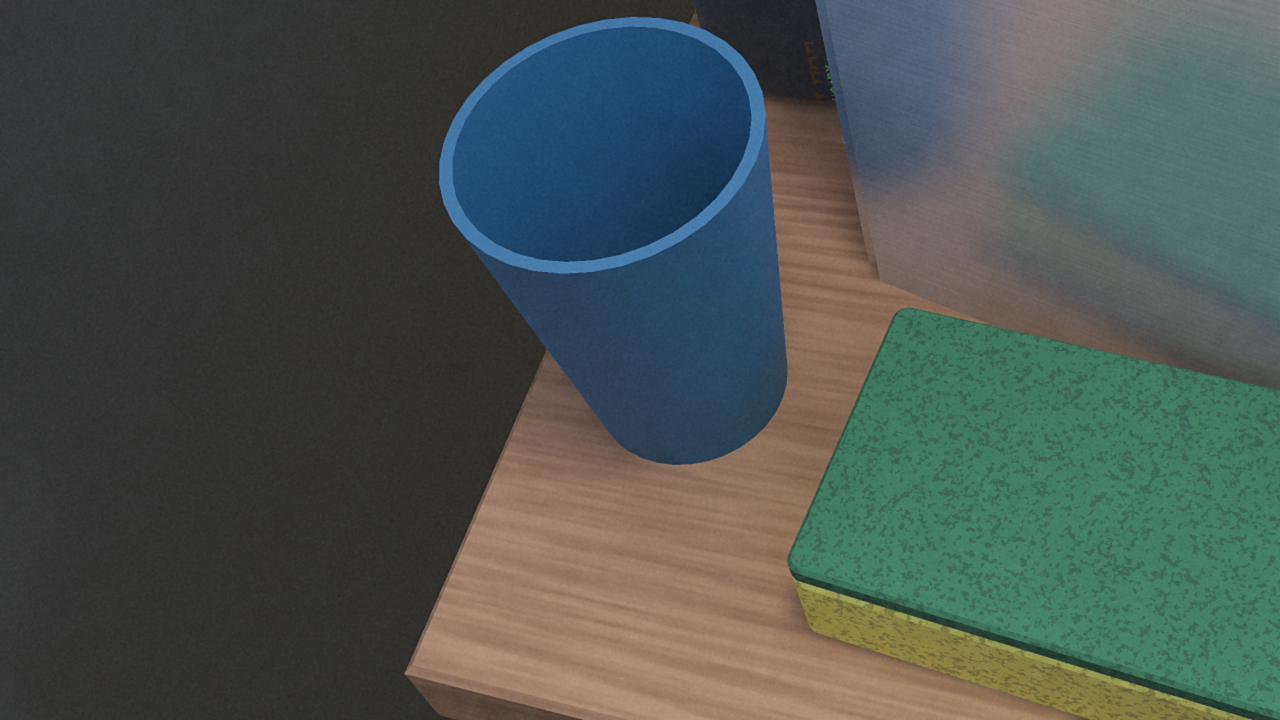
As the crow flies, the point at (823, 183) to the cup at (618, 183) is 76 millimetres.
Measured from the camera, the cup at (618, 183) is 415 millimetres away.
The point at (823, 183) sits 466 millimetres from the camera.
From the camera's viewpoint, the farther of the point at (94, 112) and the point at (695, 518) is the point at (94, 112).
